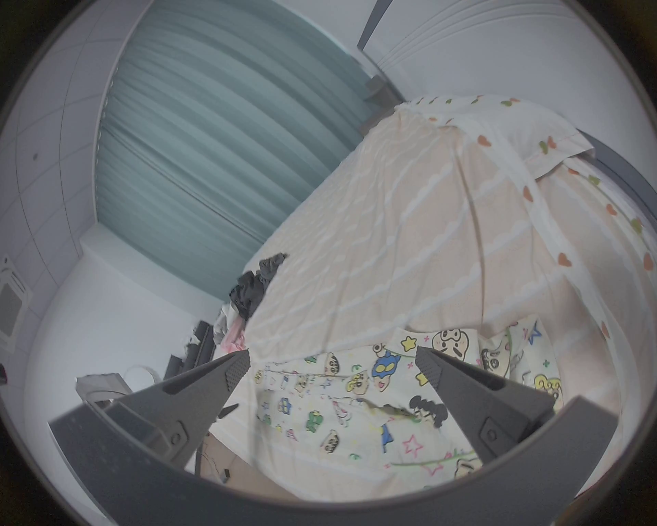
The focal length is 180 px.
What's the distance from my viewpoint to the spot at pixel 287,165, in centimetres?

I'd estimate 132.7 centimetres.

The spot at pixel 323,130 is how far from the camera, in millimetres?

1148 millimetres or so.

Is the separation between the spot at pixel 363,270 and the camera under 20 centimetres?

No

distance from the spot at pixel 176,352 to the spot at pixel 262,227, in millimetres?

About 2278 millimetres.

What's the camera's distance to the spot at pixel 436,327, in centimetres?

21.1 centimetres from the camera.

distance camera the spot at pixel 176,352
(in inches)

Looks like 74.8 inches.

